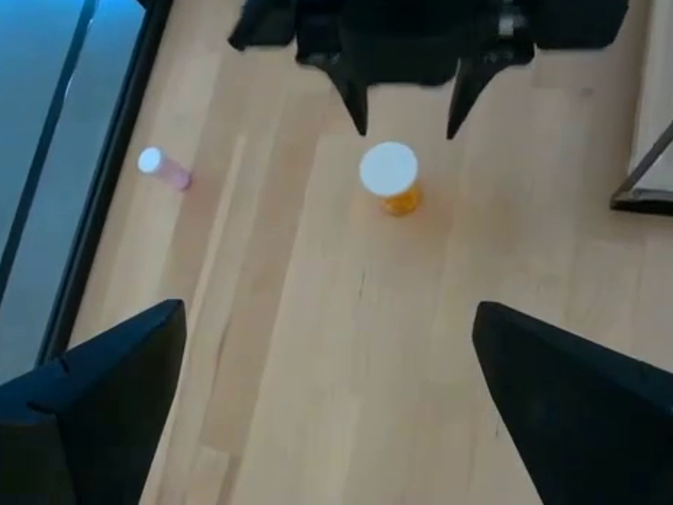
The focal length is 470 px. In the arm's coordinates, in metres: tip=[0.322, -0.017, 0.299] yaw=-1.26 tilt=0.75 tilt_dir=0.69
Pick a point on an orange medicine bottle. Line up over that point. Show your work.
Orange medicine bottle: pixel (389, 177)
Spot straight below the gripper: (422, 389)
Error right in the picture: about -0.005 m
Error up in the picture: about 0.157 m
Picture right, in the arm's axes = (cos(yaw), sin(yaw)) = (cos(-1.26), sin(-1.26)) = (0.306, -0.952)
Picture up, in the arm's axes = (-sin(yaw), cos(yaw)) = (0.952, 0.306)
Move = error right * picture right + error up * picture up = -0.005 * (0.306, -0.952) + 0.157 * (0.952, 0.306) = (0.148, 0.053) m
Goal = tip + move = (0.322, -0.017) + (0.148, 0.053) = (0.470, 0.036) m
Distance to move = sqrt(0.148^2 + 0.053^2) = 0.157 m
Lined up already (within 0.02 m)? 0.157 >= 0.02, so no
